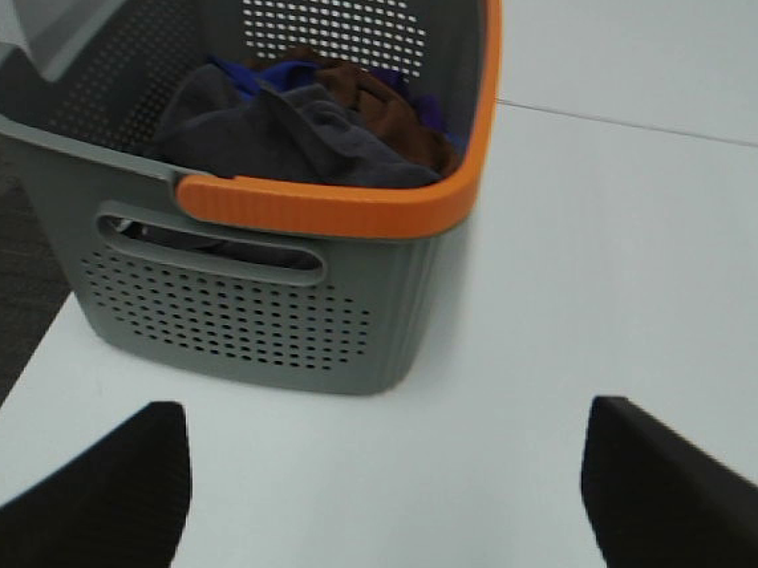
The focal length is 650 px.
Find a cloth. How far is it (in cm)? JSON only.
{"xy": [295, 136], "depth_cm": 44.8}
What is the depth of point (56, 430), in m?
0.418
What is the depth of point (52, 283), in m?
1.384
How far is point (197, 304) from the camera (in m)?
0.384
